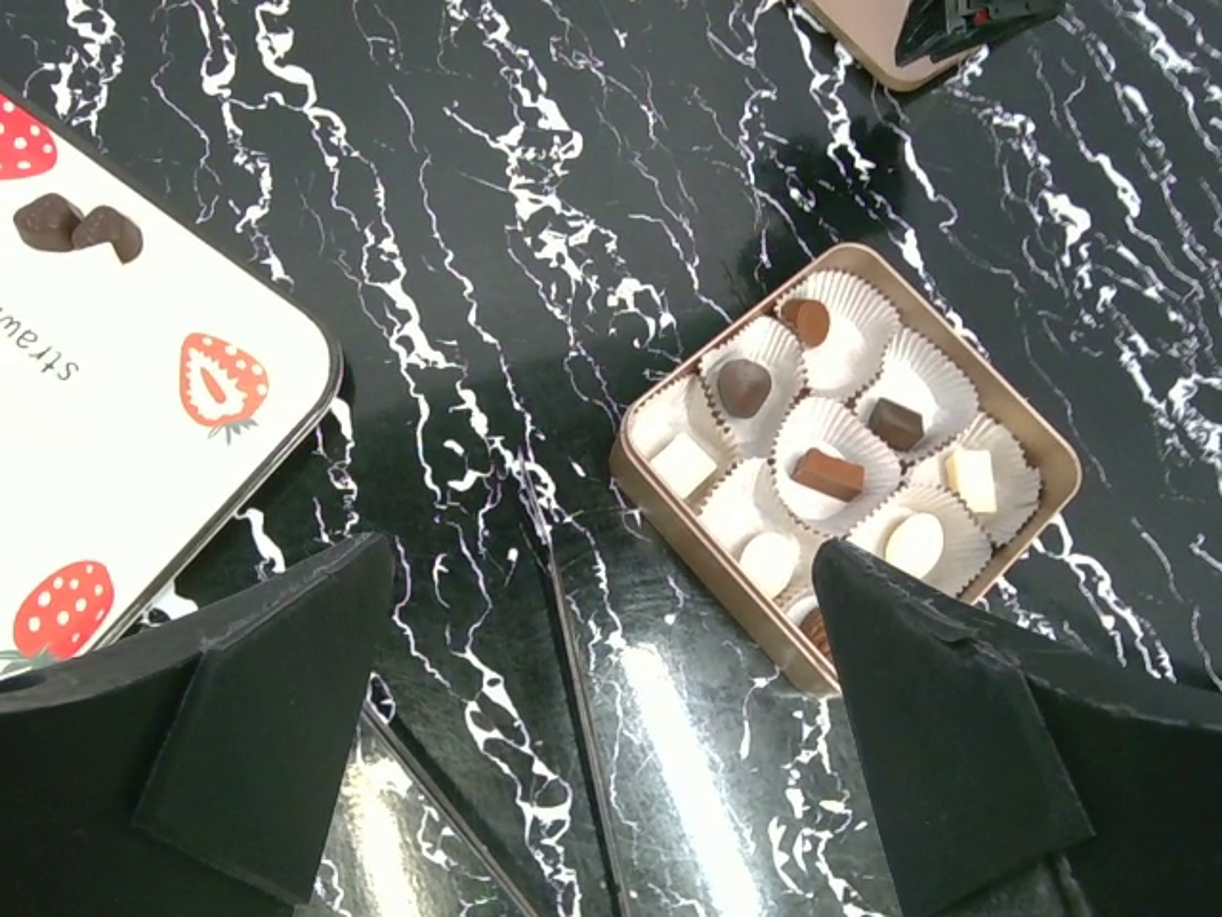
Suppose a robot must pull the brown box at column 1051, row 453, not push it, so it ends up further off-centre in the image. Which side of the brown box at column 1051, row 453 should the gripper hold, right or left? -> right
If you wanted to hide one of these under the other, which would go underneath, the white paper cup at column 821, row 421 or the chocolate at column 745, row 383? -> the chocolate
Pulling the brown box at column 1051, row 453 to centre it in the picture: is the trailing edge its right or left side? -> right
